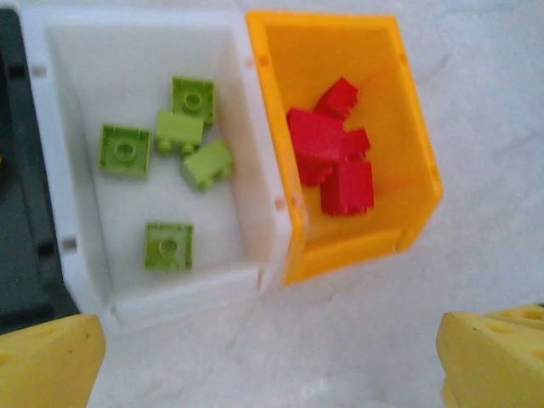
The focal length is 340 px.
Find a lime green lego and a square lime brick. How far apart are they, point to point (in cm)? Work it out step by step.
Lime green lego: pixel (168, 241), depth ~ 22.8 cm
Square lime brick: pixel (125, 146), depth ~ 22.8 cm
Gap across the image ~ 7.2 cm
Depth gap = 22.8 - 22.8 = 0.0 cm
Total distance = sqrt(gap across the image**2 + depth gap**2) = sqrt(7.2**2 + 0.0**2) = 7.2 cm
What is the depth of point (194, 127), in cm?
23.2
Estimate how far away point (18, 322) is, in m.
0.213
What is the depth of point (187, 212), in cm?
25.5
